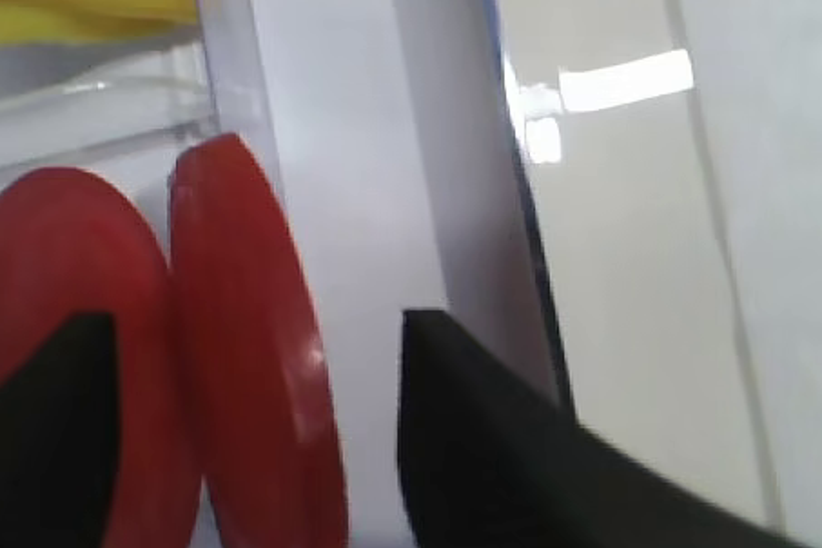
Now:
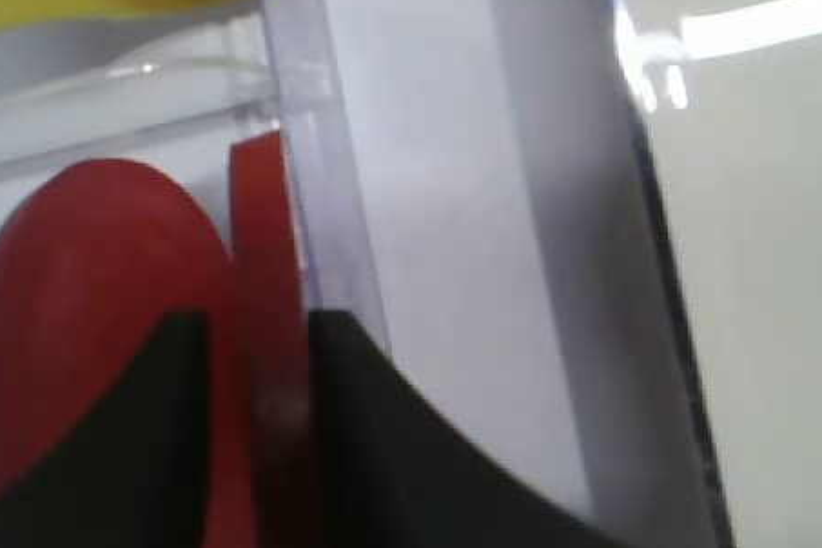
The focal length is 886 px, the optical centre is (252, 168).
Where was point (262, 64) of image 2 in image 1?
[201, 85]
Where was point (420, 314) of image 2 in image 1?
[340, 313]
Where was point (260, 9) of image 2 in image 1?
[200, 37]
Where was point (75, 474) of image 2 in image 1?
on the gripper
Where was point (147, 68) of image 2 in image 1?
[100, 85]
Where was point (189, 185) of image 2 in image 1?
[133, 197]
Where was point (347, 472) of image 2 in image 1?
on the gripper
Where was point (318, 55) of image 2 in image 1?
[252, 81]
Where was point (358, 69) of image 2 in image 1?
[287, 94]
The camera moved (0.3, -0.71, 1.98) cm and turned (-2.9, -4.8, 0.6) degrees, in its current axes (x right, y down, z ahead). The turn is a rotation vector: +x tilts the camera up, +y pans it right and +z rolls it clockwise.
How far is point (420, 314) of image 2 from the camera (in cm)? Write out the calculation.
Same point in image 1: (340, 313)
Lens distortion: small
With the camera's turn undone = (340, 313) rotated by (2.9, 4.8, -0.6) degrees = (416, 267)
Disparity in y = 267 - 314 = -47 px
Pixels from centre = 267 - 168 = 99 px
Depth = (focal length · move down - pixels from centre · move ahead) / disparity = (886 · (-0.71) - 99 · 1.98) / (-47) = (-629.06 - 196.02) / (-47) = -825.08 / (-47) = 17.6 cm
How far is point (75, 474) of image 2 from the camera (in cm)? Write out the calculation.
Same point in image 1: it moves with the camera, so can't triangulate
Depth ≈ 7.7 cm
